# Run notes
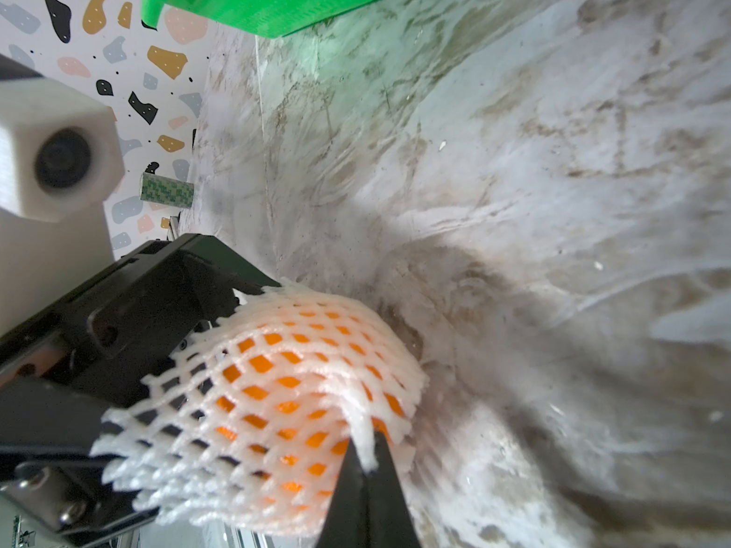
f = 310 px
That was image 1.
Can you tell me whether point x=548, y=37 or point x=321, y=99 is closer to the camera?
Point x=548, y=37

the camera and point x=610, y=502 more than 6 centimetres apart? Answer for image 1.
Yes

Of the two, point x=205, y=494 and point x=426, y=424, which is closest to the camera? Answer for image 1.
Point x=205, y=494

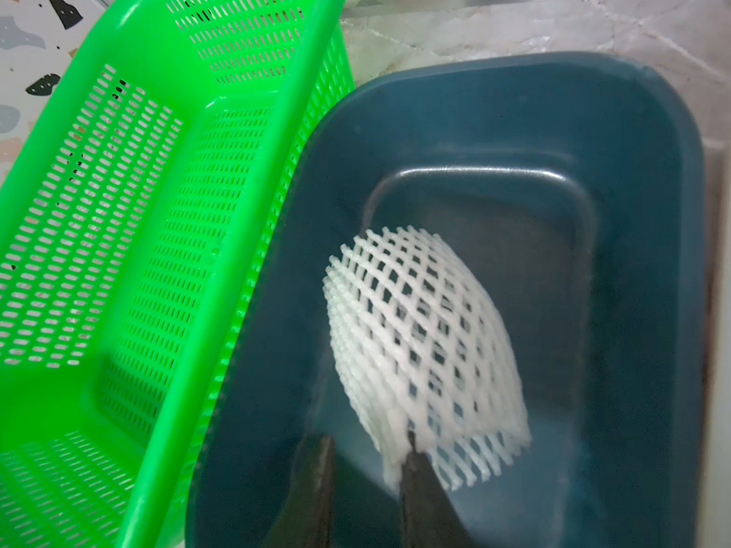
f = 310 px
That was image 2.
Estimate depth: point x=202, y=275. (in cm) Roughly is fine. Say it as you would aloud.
Twenty-six centimetres

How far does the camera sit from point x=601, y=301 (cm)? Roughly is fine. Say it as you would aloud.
Fifteen centimetres

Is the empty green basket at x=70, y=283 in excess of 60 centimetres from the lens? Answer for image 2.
No

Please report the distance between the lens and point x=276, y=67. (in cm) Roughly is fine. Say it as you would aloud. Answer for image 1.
Twenty-eight centimetres

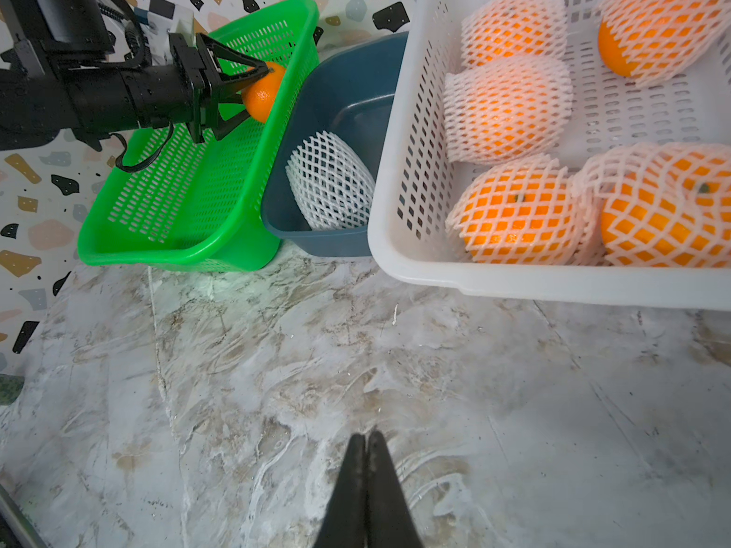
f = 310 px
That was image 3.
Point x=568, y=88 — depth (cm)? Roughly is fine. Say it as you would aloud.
Twenty-four centimetres

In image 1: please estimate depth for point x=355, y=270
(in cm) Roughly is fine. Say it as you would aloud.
Eighteen centimetres

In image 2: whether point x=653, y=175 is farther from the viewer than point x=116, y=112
No

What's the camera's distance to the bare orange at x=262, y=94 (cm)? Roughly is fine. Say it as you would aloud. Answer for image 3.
Thirty-seven centimetres

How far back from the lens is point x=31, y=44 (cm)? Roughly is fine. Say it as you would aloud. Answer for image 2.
Forty-one centimetres

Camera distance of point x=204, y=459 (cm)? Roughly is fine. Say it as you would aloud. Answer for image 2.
Thirteen centimetres

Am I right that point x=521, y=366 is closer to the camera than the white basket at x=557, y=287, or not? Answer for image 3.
No

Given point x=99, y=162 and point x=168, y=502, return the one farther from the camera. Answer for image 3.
Point x=99, y=162

